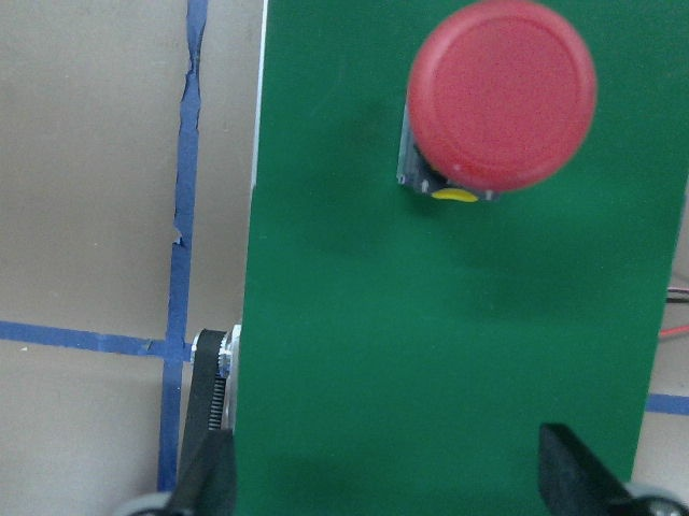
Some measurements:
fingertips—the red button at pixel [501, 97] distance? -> 10.7 cm, roughly.
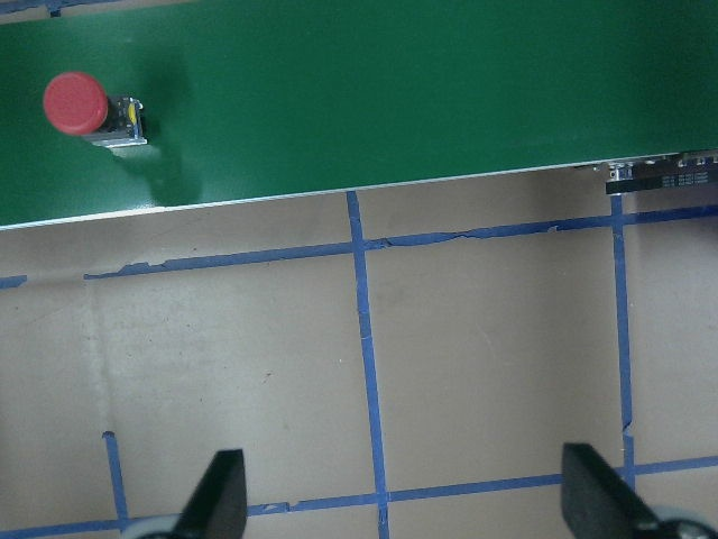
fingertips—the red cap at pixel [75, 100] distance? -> 30.6 cm, roughly.
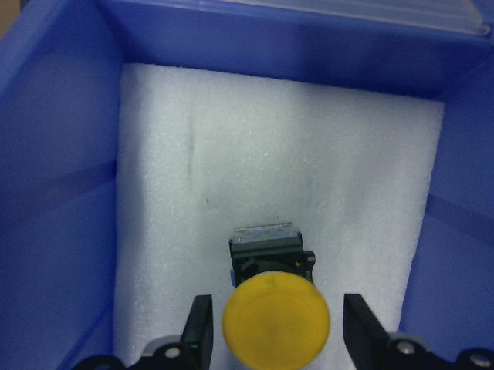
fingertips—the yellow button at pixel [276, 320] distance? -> 4.1 cm, roughly.
